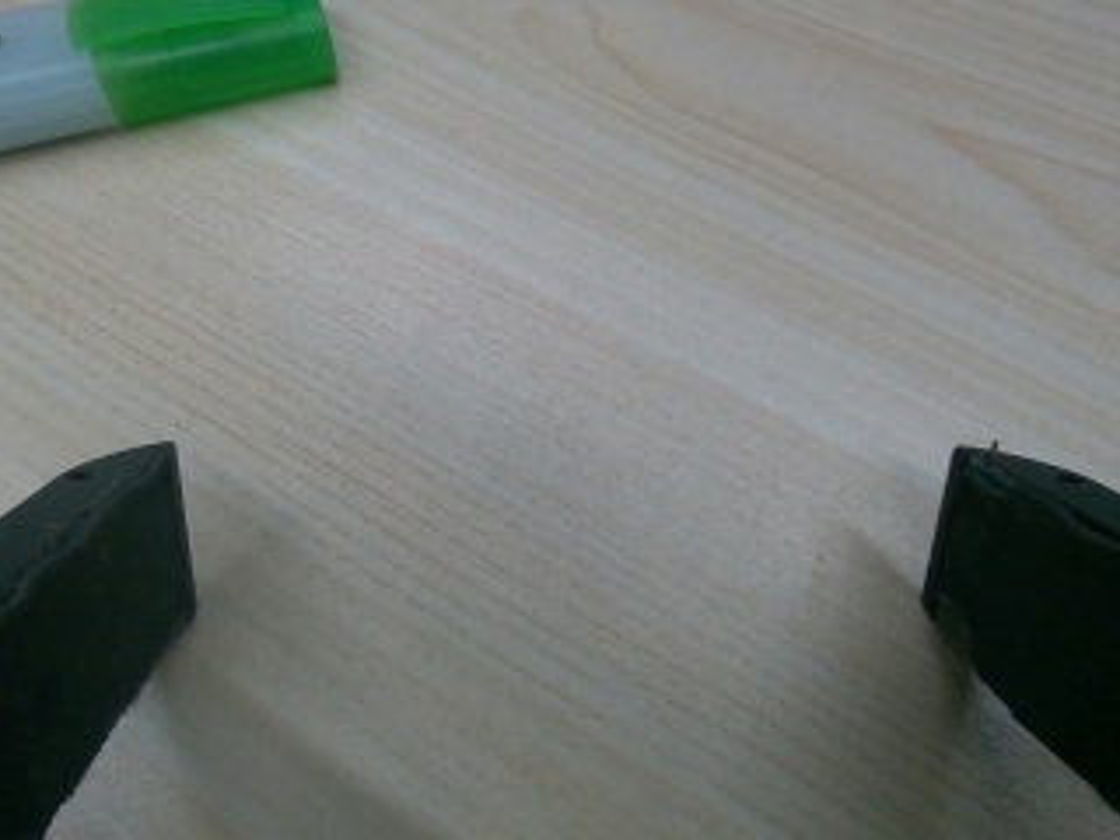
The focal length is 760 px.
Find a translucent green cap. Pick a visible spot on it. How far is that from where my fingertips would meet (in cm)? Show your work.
Where the fingertips would meet: pixel (548, 463), depth ≈ 11.2 cm
Translucent green cap: pixel (194, 57), depth ≈ 12.9 cm
Ahead = object depth - fingertip depth = 12.9 - 11.2 = 1.7 cm
Right of the fingertips ≈ -5.9 cm
Down from the fingertips ≈ -6.8 cm
Distance = sqrt(ahead^2 + right^2 + down^2) = sqrt(1.7^2 + (-5.9)^2 + (-6.8)^2) = 9.2 cm
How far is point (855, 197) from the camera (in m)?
0.129
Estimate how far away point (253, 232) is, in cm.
12.6
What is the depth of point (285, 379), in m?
0.113
